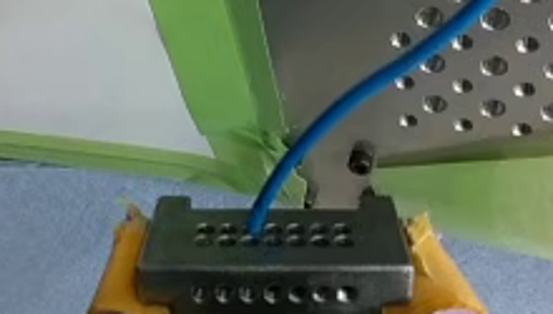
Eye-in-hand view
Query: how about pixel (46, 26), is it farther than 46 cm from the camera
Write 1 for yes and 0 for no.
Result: 0
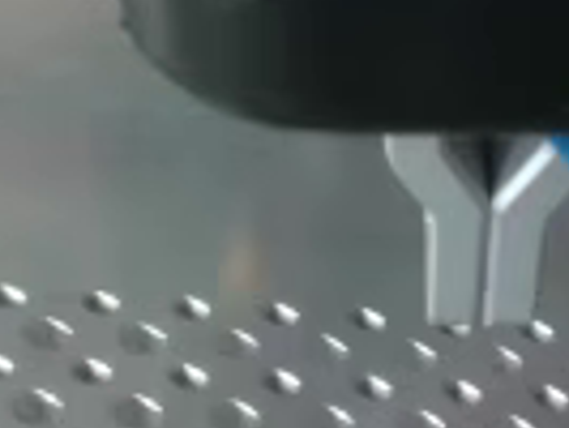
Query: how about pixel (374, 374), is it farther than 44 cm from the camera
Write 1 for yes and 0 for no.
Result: 0
